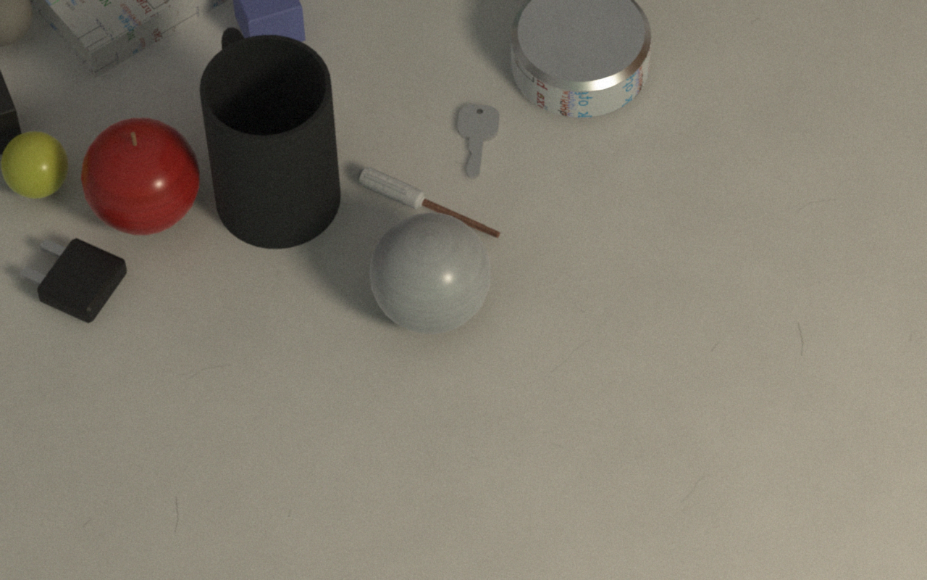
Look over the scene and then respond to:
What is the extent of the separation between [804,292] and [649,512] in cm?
17.5

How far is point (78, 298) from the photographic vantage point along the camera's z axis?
1.75 m

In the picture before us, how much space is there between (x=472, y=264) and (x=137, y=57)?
29.0 centimetres

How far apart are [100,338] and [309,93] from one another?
0.615 ft

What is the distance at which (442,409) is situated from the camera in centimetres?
172.7

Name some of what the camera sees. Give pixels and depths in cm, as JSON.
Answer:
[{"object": "mug", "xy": [277, 169], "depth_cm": 172.3}, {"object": "can", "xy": [581, 54], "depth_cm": 182.2}]

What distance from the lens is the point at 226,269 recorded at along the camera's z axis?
1.78 meters

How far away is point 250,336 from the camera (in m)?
1.76

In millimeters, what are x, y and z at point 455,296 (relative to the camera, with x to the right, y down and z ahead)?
(-4, 4, 1708)

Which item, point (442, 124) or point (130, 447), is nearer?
point (130, 447)

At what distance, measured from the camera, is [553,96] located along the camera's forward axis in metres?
1.82

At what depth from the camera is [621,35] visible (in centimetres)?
183.0

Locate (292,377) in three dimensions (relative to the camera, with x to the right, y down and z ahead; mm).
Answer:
(-98, 50, 1740)

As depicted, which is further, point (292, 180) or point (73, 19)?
point (73, 19)

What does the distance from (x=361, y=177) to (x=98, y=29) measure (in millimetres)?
193

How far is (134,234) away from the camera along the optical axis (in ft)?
5.83

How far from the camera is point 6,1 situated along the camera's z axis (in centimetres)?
184.8
